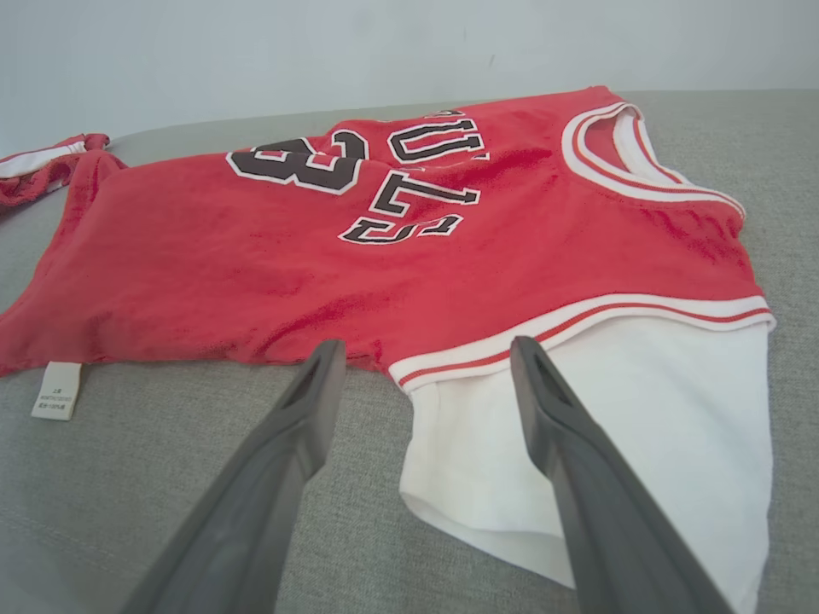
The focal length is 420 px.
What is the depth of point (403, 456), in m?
0.173
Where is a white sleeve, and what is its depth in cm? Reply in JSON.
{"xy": [620, 426], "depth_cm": 15.9}
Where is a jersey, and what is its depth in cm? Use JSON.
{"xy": [322, 257], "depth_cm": 24.0}
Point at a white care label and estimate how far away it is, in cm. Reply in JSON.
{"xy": [58, 390], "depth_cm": 23.1}
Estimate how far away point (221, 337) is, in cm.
21.2
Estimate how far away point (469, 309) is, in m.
0.206
